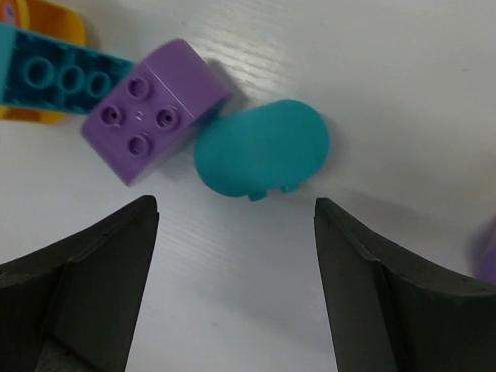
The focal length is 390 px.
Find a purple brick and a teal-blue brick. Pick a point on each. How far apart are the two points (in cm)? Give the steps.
Purple brick: at (171, 94), depth ≈ 15.4 cm
Teal-blue brick: at (28, 70), depth ≈ 16.1 cm
Gap in the image plane ≈ 6.2 cm
Depth gap = 16.1 - 15.4 = 0.7 cm
Straight-line distance = √(gap in the image plane² + depth gap²) = √(6.2² + 0.7²) = 6.2 cm
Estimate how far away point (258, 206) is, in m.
0.213
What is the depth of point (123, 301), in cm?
11.2
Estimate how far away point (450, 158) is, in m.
0.198
